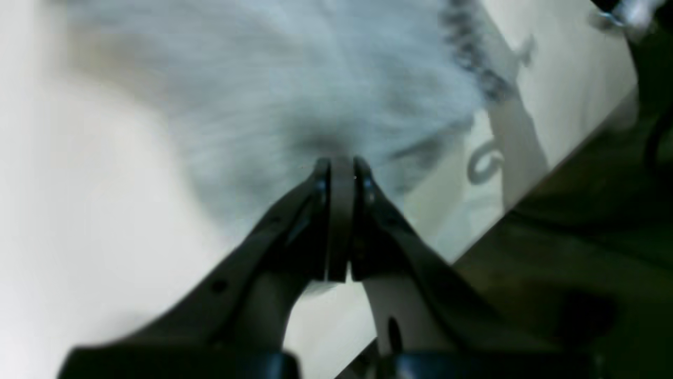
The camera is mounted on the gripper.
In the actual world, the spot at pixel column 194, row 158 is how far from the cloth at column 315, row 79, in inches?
Just about 3.4 inches.
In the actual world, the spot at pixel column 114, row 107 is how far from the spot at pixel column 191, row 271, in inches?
Just about 3.5 inches.
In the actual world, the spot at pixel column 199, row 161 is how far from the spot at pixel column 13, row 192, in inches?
Just about 3.0 inches.
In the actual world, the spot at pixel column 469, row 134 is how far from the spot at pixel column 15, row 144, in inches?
Just about 11.0 inches.
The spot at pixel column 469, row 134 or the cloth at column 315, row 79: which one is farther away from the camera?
The more distant is the spot at pixel column 469, row 134.
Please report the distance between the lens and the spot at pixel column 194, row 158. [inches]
It's 5.9 inches away.
